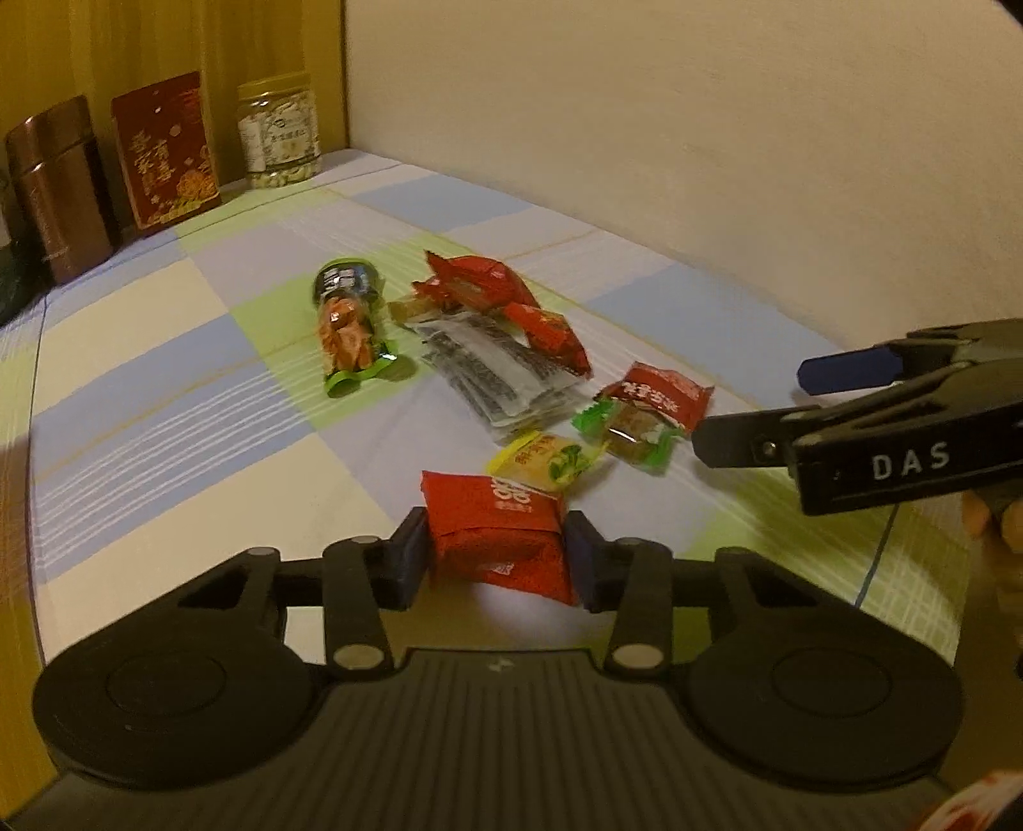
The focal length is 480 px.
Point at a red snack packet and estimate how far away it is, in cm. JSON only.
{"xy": [495, 532], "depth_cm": 13.5}
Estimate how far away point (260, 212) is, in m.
0.424
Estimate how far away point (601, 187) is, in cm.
37.3
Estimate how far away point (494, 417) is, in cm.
19.9
